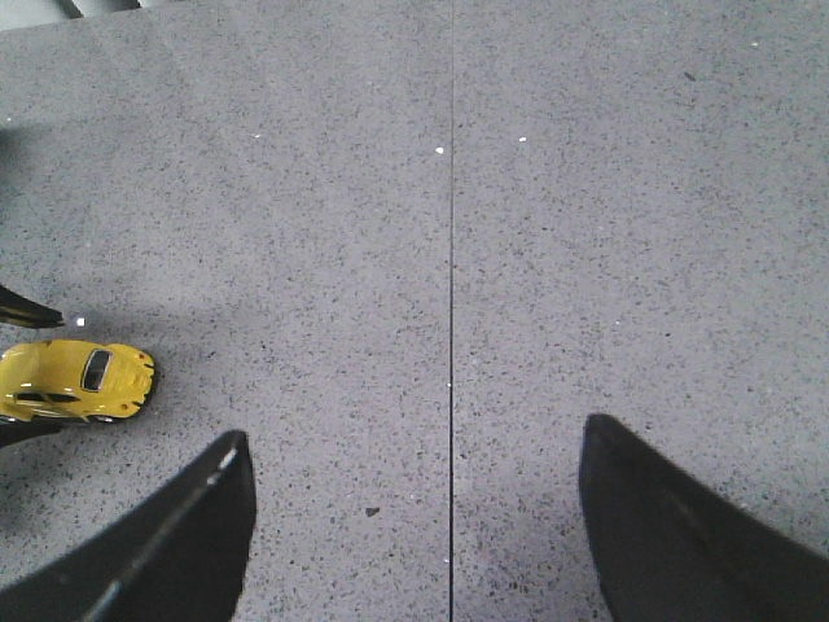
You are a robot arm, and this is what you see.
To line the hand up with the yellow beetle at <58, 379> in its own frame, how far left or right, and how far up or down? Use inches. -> left by 8.2in, down by 4.1in
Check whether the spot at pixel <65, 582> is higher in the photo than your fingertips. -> no
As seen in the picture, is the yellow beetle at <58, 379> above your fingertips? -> yes
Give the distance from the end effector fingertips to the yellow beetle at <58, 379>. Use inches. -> approx. 13.0in
